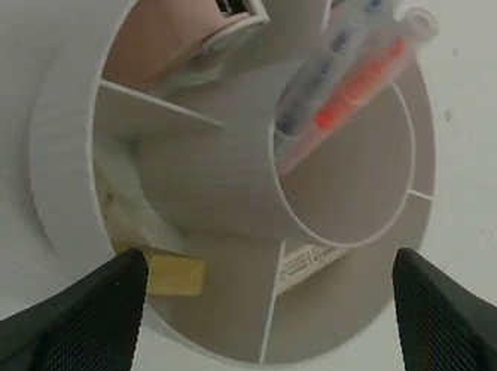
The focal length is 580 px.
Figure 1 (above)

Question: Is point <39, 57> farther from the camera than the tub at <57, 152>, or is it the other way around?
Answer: point <39, 57>

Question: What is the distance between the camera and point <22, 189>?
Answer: 24cm

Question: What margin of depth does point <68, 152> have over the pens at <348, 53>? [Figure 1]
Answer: 4cm

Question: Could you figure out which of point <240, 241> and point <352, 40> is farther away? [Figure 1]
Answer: point <240, 241>

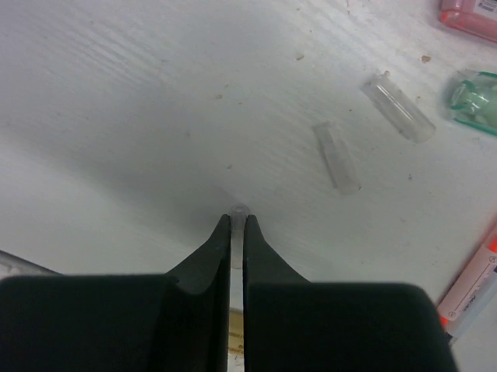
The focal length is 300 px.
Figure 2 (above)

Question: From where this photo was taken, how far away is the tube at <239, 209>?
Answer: 15cm

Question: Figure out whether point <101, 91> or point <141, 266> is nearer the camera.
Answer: point <101, 91>

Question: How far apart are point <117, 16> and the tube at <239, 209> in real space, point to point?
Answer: 10cm

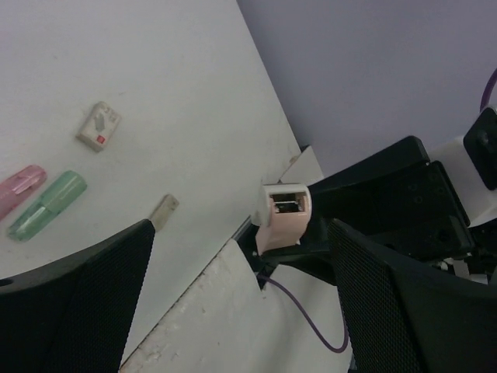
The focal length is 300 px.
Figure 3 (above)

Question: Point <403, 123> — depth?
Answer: 67cm

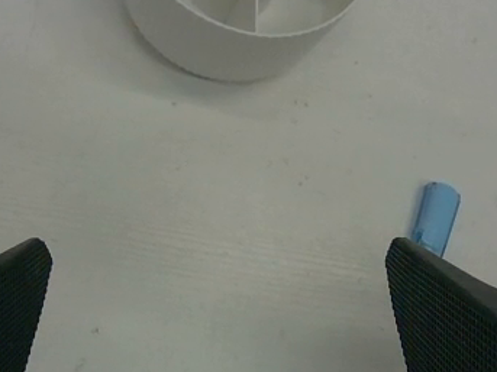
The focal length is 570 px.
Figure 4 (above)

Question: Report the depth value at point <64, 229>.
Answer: 34cm

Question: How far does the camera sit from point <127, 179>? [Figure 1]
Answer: 24cm

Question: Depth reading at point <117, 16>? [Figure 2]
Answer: 12cm

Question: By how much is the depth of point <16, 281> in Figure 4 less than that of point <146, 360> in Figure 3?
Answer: 23cm

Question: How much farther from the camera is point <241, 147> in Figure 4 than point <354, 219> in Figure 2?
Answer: 24cm

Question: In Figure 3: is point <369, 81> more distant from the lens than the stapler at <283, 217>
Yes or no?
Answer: yes

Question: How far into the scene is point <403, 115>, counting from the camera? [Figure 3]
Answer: 66cm

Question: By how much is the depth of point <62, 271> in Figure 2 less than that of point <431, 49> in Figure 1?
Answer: 21cm

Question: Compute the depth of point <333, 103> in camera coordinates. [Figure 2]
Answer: 13cm

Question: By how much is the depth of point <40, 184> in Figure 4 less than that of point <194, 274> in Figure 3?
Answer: 10cm

